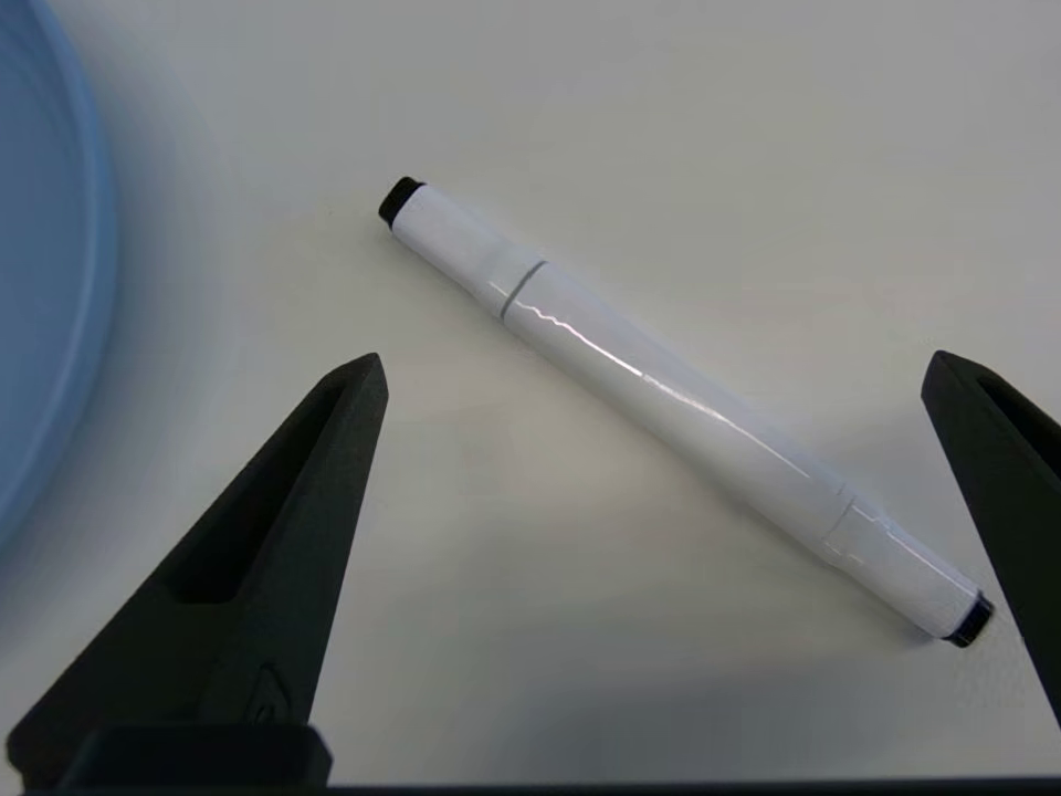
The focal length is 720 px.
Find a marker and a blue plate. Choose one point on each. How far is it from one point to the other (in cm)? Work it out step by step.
Marker: pixel (553, 313), depth ≈ 14.7 cm
Blue plate: pixel (3, 186), depth ≈ 16.5 cm
Offset across the image ≈ 13.4 cm
Depth offset = 16.5 − 14.7 = 1.8 cm
Straight-line distance = √(offset across the image² + depth offset²) = √(13.4² + 1.8²) = 13.5 cm
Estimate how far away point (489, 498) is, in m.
0.156
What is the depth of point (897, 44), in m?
0.166
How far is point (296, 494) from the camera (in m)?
0.085
